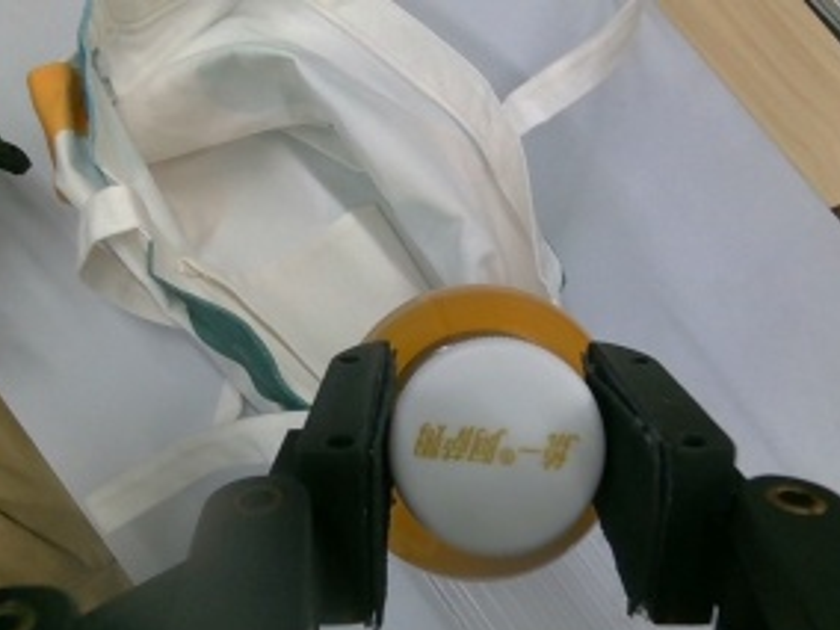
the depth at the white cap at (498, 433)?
87 mm
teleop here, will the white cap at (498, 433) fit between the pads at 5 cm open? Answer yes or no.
yes
